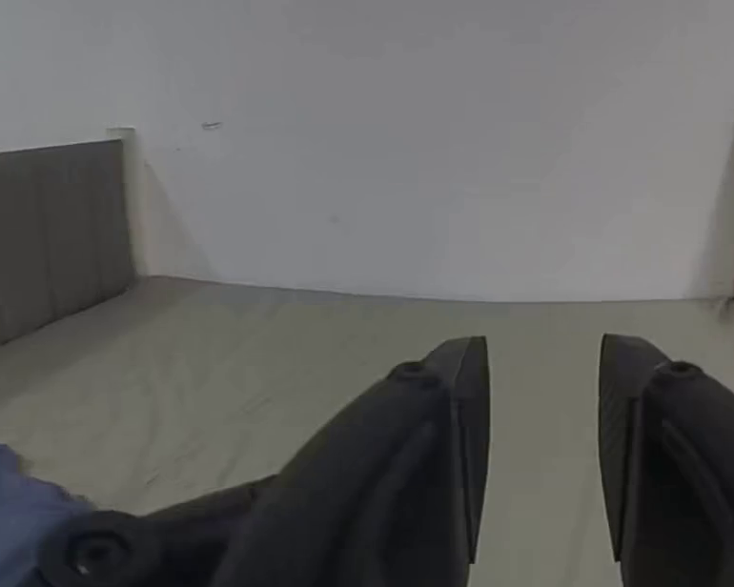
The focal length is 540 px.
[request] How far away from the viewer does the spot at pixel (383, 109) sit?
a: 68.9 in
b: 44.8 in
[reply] b
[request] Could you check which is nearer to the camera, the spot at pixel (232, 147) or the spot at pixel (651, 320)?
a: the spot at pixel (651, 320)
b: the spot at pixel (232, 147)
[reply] a
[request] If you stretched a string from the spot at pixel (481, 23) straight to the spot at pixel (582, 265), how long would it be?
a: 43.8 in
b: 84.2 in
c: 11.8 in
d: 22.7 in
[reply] d
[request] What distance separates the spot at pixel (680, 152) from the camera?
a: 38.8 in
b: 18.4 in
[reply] a
